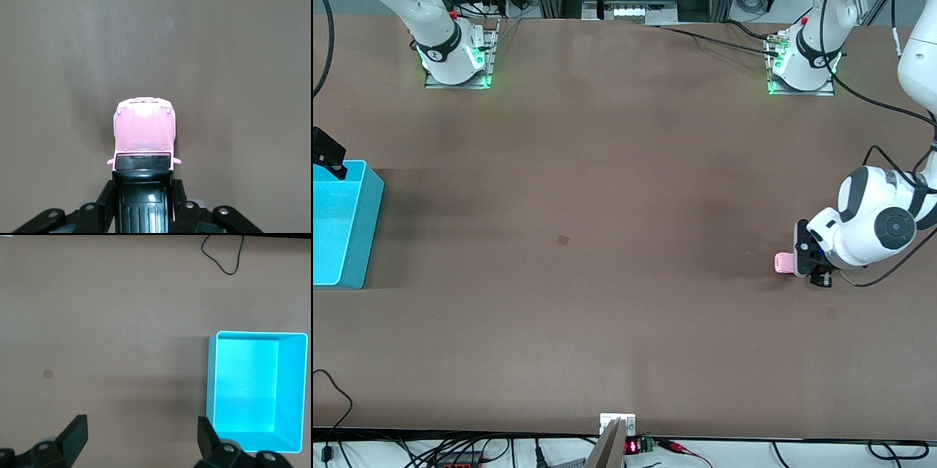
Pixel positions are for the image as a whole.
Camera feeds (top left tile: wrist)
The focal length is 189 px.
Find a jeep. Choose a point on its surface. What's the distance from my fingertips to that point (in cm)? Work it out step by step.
Where the fingertips would meet: pixel (145, 189), depth ≈ 16.4 cm
Jeep: pixel (144, 131), depth ≈ 14.7 cm
Forward = object depth - fingertip depth = 14.7 - 16.4 = -1.7 cm
Right of the fingertips ≈ 0.1 cm
Down from the fingertips ≈ -5.2 cm
Straight-line distance = √(forward² + right² + down²) = √((-1.7)² + 0.1² + (-5.2)²) = 5.5 cm
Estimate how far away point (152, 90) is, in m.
0.177
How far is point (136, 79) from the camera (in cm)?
17.4
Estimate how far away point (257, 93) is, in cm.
18.6
